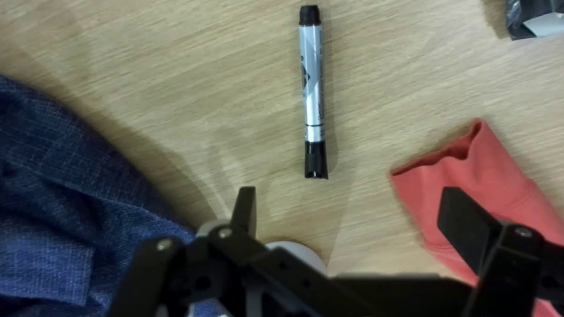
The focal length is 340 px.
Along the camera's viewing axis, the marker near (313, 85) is 25.1 centimeters out.
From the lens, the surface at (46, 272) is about 28.2 centimeters away.
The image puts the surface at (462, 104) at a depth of 27.1 centimeters.
